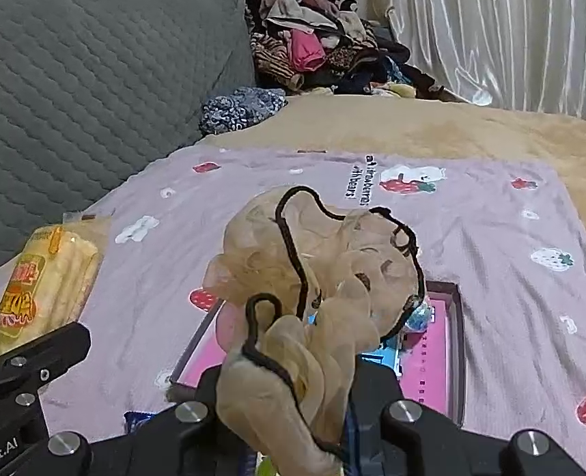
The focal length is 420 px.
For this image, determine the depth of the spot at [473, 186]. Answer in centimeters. ~82.7 cm
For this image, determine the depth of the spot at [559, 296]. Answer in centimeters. ~50.8 cm
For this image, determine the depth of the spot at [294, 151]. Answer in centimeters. ~108.2 cm
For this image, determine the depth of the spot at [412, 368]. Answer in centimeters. ~44.8 cm
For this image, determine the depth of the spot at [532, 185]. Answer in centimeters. ~81.6 cm
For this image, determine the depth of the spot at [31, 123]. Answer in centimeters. ~74.6 cm
